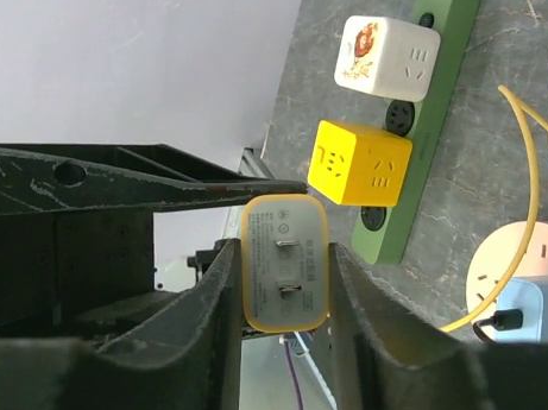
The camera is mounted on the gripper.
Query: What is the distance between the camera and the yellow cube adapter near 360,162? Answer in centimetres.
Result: The depth is 37 centimetres.
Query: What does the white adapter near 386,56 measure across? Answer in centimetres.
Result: Approximately 8 centimetres.
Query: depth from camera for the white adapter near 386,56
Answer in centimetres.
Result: The depth is 34 centimetres.
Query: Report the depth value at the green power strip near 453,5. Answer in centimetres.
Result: 36 centimetres or so.
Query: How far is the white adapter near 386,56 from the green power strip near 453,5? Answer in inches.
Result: Best guess: 3 inches.
